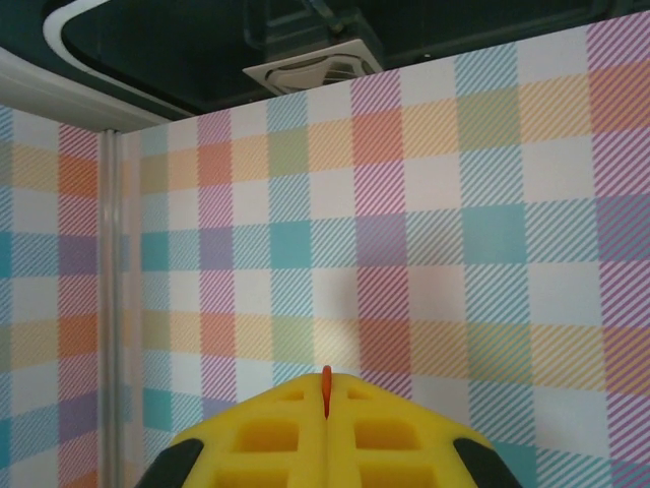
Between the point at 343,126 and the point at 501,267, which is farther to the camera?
the point at 343,126

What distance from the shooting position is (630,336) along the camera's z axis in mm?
522

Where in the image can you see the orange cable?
(326, 386)

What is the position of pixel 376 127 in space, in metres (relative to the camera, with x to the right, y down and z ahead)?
(0.095, -0.200, 0.677)

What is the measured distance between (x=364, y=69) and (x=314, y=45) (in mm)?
406

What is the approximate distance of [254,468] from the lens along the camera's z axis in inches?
2.36

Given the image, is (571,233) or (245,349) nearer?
(571,233)

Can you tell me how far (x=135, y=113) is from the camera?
10.277 ft

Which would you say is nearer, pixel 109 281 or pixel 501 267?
pixel 501 267

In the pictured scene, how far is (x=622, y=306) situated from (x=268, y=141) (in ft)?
2.047

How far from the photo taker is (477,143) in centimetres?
60.7

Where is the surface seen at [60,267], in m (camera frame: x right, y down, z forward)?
(-0.550, 0.047, 0.837)

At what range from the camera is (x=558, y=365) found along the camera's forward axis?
21.87 inches

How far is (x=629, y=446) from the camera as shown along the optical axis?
1.706ft

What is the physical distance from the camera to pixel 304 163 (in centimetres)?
73.5

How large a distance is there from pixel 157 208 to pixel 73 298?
10.34 inches

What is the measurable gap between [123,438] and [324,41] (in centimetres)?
268.3

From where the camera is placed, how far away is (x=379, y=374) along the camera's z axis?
2.185ft
